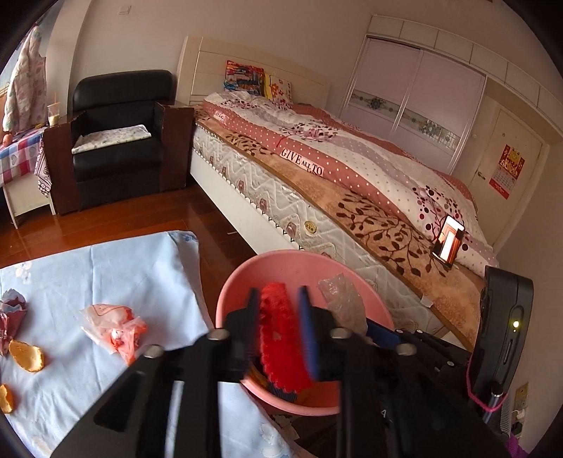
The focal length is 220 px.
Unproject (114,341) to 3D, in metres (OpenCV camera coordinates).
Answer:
(-0.166, 0.102, 0.151)

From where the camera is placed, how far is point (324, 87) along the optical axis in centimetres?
214.7

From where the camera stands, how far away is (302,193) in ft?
2.06

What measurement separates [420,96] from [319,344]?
9.876ft

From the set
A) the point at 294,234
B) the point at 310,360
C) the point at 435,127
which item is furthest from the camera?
the point at 435,127

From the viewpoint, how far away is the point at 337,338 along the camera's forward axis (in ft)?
0.25

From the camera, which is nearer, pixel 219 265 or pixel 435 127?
pixel 219 265

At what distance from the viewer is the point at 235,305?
24.1 cm

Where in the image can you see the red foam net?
[282,349]

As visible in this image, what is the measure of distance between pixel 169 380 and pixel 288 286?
0.952ft

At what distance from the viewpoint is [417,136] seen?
6.693 feet

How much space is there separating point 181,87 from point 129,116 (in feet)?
1.58

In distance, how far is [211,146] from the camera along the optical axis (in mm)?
993

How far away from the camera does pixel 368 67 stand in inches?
84.05

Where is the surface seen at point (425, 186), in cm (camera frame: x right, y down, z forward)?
(47.0, -17.2, 57.2)

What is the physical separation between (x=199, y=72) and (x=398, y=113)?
2312mm

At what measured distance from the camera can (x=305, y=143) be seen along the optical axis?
2.262 feet

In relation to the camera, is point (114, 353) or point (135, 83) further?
point (135, 83)
